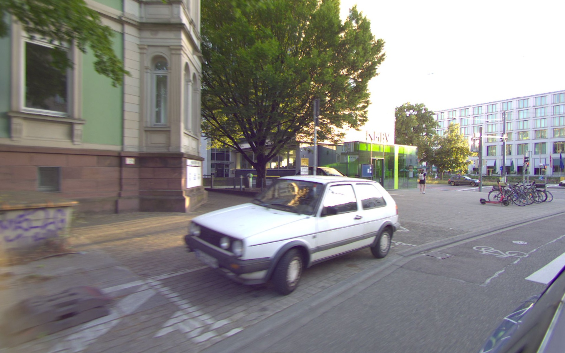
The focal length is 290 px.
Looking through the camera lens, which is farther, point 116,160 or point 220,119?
point 220,119

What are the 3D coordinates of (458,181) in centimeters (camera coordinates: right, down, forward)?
(2615, 112, 4256)

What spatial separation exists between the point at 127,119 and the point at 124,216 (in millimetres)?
2954

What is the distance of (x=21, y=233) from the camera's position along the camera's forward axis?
4312 millimetres

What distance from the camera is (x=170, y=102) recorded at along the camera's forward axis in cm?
925

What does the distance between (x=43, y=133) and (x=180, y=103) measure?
3.61 m

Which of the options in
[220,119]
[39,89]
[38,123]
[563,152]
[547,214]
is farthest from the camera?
[563,152]

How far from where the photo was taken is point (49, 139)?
7569mm

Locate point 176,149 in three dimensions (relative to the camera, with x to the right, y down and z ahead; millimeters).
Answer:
(-3229, -725, 9210)

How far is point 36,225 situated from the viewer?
175 inches

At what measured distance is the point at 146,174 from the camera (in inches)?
359

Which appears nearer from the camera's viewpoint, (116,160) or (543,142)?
(116,160)

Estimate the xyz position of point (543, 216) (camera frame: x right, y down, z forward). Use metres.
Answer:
(9.38, 1.50, 10.37)

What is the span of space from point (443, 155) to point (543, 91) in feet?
162

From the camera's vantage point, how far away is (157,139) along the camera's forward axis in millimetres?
9258

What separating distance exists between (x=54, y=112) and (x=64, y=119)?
471 millimetres

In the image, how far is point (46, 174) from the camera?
7.60 meters

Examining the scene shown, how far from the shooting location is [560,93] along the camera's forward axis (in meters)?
76.1

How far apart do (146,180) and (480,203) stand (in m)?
14.7

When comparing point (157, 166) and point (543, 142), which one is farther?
point (543, 142)

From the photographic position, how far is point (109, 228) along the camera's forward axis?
657cm

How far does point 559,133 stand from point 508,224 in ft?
314

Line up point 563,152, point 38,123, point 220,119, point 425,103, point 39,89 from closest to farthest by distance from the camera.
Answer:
point 38,123 → point 39,89 → point 220,119 → point 425,103 → point 563,152
